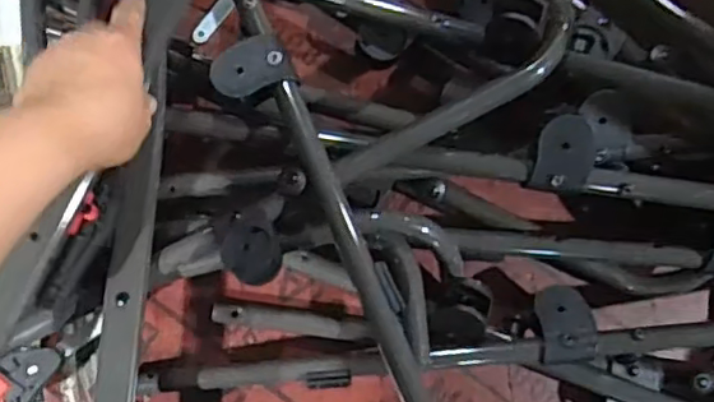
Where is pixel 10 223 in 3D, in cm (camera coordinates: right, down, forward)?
(-17.1, 1.1, 35.6)

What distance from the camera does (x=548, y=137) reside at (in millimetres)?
605

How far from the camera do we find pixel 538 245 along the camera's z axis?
673 mm

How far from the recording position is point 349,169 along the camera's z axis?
0.592 m

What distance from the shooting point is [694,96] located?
634 millimetres

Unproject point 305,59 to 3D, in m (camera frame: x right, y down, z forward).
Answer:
(-0.051, -0.128, 0.697)

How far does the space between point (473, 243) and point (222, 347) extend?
0.800 feet

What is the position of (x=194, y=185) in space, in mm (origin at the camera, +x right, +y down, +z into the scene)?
(-138, -12, 618)

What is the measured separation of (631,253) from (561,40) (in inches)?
8.30

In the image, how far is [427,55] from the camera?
719 millimetres

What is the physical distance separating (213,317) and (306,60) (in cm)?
24.7

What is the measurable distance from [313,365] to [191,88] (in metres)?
0.276

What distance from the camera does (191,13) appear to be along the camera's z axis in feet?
2.238

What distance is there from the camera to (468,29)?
65.3 cm

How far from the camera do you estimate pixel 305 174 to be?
57.8 centimetres

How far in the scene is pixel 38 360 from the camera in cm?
59.2
